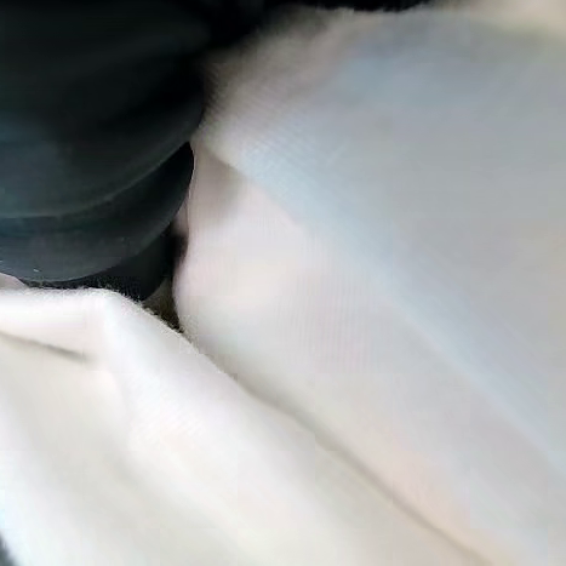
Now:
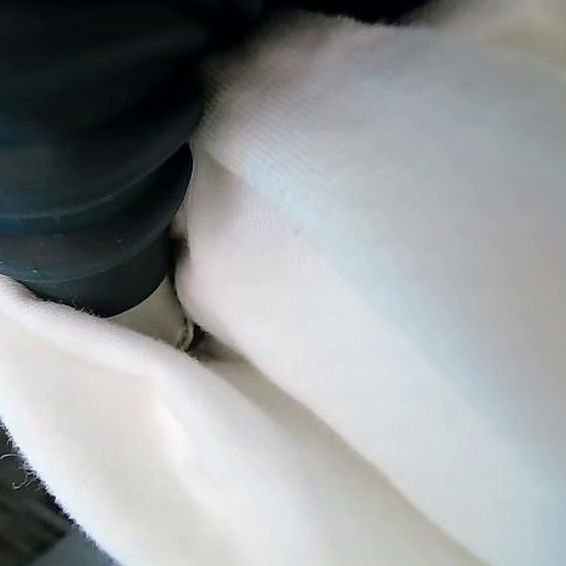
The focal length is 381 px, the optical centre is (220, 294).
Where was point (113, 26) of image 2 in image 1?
on the gripper
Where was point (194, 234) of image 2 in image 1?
moved
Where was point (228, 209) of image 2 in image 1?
moved
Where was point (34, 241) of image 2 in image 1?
on the gripper
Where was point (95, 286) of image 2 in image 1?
on the gripper
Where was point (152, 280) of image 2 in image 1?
on the gripper
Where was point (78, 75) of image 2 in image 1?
on the gripper
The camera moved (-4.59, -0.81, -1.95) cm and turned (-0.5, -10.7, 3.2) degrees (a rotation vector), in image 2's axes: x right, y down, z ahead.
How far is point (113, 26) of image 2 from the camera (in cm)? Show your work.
In image 1: it moves with the camera, so can't triangulate
Depth by eye ≈ 4.7 cm
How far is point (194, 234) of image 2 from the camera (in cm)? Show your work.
In image 1: it moved, so can't triangulate
Depth by eye ≈ 7.3 cm
